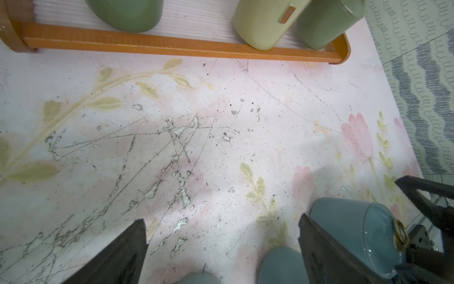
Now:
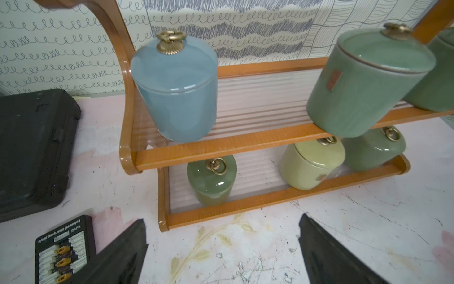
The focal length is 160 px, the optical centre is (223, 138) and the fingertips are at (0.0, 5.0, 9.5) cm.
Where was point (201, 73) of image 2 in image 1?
out of view
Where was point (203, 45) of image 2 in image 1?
out of view
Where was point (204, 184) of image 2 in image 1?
out of view
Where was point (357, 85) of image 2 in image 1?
out of view
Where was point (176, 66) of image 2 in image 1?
out of view
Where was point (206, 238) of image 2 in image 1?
[115, 83]
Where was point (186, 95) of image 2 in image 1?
out of view
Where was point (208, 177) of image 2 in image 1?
out of view
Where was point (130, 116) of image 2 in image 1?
out of view
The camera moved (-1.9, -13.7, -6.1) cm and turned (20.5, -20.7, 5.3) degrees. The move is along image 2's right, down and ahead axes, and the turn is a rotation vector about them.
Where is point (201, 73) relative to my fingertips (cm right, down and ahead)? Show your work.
In image 1: out of view, so can't triangulate
Estimated depth ≈ 13.1 cm
Right of the camera ≈ -1.8 cm
Down from the camera ≈ -5.0 cm
Offset = (right, down, depth) − fingertips = (-1.8, -5.0, 13.1) − (0.0, 5.0, 9.5) = (-1.8, -10.0, 3.6) cm
Would closing now pinch that exact spot? no
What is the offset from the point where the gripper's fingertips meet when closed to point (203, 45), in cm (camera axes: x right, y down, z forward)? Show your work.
In image 1: out of view, so can't triangulate
Estimated depth ≈ 14.6 cm
Right of the camera ≈ -1.8 cm
Down from the camera ≈ -8.0 cm
Offset = (right, down, depth) − fingertips = (-1.8, -8.0, 14.6) − (0.0, 5.0, 9.5) = (-1.8, -13.0, 5.1) cm
Would closing now pinch that exact spot? no
